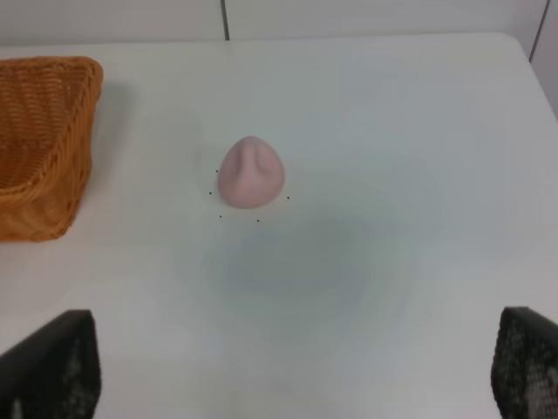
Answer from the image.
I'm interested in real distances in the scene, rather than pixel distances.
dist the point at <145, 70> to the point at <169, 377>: 39.3 centimetres.
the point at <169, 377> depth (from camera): 39.5 centimetres.
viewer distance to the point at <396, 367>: 40.0 centimetres.
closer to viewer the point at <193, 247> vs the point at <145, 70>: The point at <193, 247>.
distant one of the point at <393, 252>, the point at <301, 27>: The point at <301, 27>.
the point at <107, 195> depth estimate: 51.3 centimetres.
